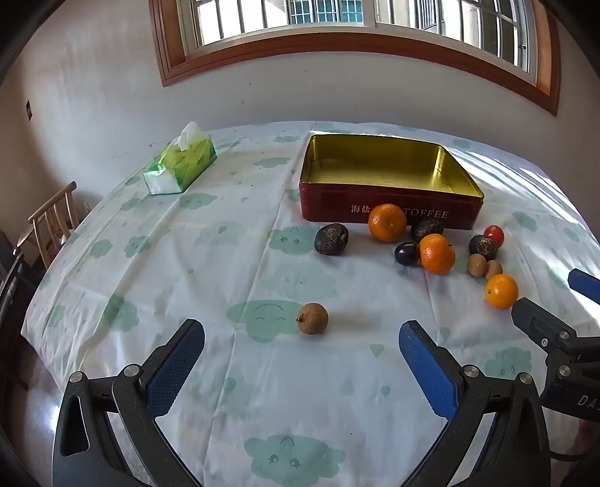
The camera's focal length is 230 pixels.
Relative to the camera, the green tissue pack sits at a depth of 36 cm.
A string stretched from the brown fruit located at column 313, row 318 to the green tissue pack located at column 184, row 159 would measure 36 cm.
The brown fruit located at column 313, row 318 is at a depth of 17 cm.
